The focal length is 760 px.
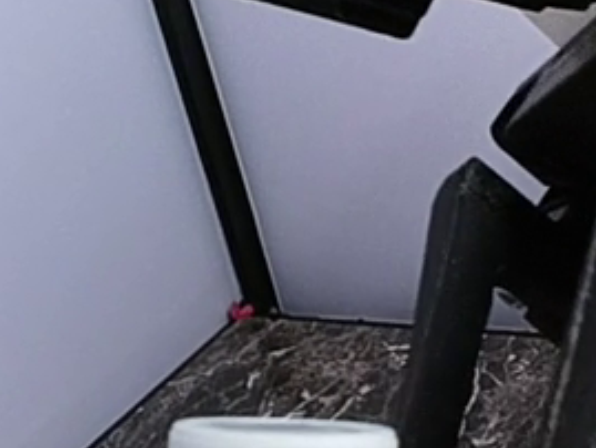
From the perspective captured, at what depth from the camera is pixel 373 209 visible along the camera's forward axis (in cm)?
81.5

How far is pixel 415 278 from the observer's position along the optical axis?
822 mm

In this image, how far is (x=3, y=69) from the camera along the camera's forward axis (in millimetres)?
654

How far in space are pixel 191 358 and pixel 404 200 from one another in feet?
0.958

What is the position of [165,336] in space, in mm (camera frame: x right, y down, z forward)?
(-145, 122, 815)

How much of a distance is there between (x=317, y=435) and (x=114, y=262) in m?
0.713

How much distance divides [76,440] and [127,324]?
13.2cm

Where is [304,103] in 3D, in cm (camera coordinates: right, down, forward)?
(0.8, -12.9, 80.8)

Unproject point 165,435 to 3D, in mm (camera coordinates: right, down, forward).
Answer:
(-123, 196, 680)

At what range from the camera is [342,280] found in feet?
2.882

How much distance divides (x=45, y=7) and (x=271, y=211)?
13.97 inches

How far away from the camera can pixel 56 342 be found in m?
0.694

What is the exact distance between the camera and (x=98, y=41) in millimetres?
751

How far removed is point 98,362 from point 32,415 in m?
0.094

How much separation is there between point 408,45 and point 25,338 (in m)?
0.454

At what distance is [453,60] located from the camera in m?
0.697

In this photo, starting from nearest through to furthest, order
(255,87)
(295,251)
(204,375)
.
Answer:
(204,375), (255,87), (295,251)

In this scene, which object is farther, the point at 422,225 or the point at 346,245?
the point at 346,245

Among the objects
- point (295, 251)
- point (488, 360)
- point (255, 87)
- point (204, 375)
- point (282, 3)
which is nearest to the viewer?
point (282, 3)

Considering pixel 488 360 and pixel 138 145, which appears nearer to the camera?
pixel 488 360

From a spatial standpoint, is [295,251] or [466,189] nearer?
[466,189]

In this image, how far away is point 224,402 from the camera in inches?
27.91

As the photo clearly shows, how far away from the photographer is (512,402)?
602 mm
